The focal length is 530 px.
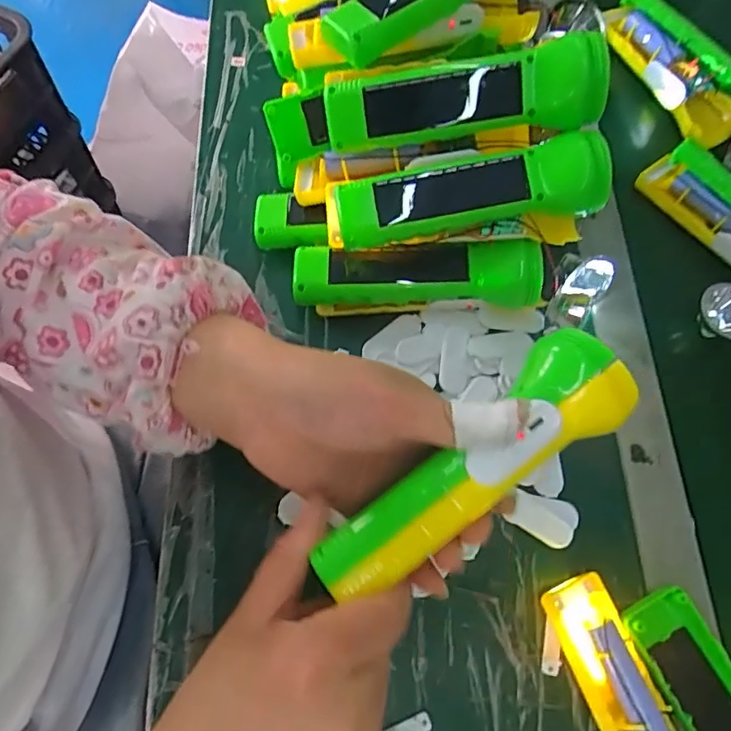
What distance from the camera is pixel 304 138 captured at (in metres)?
0.37

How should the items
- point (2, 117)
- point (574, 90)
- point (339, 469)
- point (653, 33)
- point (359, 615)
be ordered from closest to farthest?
1. point (359, 615)
2. point (339, 469)
3. point (574, 90)
4. point (653, 33)
5. point (2, 117)

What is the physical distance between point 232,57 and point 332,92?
19.7 cm

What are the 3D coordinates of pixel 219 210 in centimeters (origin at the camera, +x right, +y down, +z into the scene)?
(-11.2, -11.8, 40.5)

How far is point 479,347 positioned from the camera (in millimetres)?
363

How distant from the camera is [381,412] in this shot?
219 mm

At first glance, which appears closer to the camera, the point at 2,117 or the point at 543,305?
the point at 543,305

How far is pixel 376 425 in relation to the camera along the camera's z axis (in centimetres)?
22.1

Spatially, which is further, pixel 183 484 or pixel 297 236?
pixel 297 236

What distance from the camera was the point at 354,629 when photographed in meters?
0.20

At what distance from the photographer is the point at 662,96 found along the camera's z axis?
45.9cm

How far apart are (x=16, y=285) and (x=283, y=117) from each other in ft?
0.64

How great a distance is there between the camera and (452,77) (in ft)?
1.01

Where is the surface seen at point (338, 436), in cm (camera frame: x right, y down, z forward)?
(-1.1, 3.0, 22.5)

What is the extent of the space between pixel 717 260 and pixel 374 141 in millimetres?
290

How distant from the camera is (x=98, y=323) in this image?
10.27 inches

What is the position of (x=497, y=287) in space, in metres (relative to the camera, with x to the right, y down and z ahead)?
(0.086, -0.051, 0.344)

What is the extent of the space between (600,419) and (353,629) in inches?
5.58

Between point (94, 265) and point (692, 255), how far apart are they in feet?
1.44

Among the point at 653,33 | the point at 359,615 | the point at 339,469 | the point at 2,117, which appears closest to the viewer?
the point at 359,615

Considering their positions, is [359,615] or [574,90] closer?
[359,615]

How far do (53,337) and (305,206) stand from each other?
181mm

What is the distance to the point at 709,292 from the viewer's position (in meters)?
0.39
